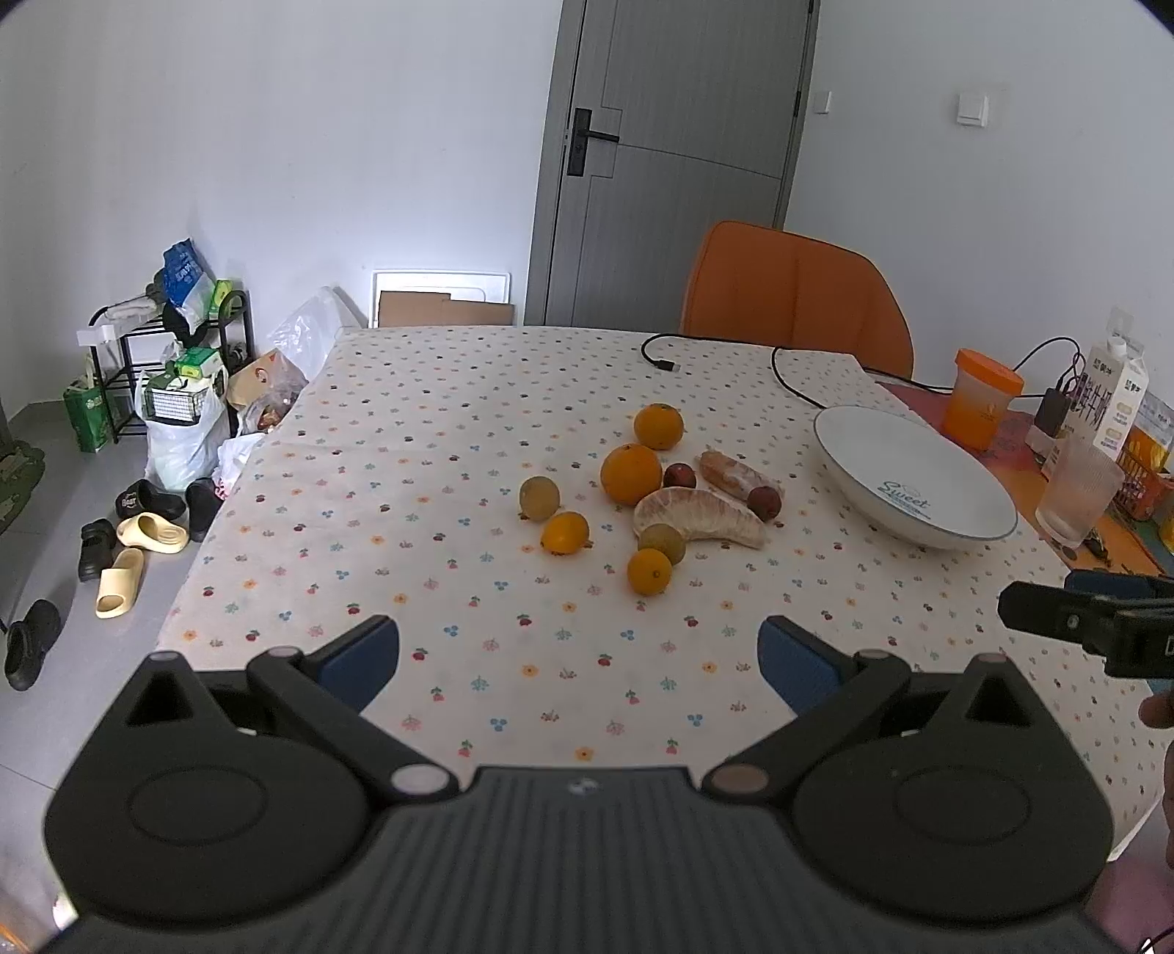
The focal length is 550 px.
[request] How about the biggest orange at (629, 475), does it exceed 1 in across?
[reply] yes
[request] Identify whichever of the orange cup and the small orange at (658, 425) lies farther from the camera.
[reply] the orange cup
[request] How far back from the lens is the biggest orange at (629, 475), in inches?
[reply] 14.0 in
